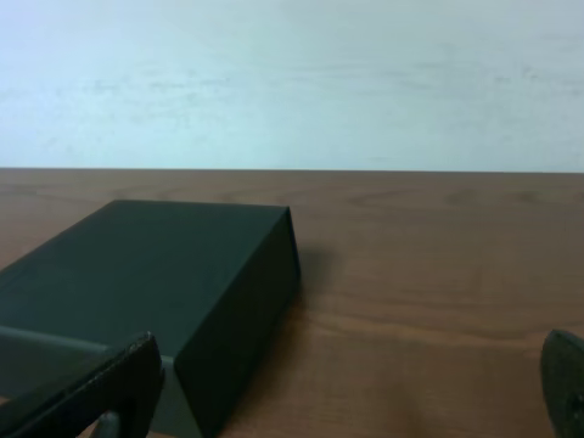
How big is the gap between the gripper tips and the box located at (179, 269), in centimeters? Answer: The box is 23.3 cm away.
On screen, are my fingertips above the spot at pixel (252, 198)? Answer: No.
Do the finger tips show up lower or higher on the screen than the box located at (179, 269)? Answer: The finger tips are lower in the image.
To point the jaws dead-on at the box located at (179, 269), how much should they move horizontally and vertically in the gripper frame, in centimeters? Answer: The gripper should go 12.4 cm to the left and 8.6 cm down.
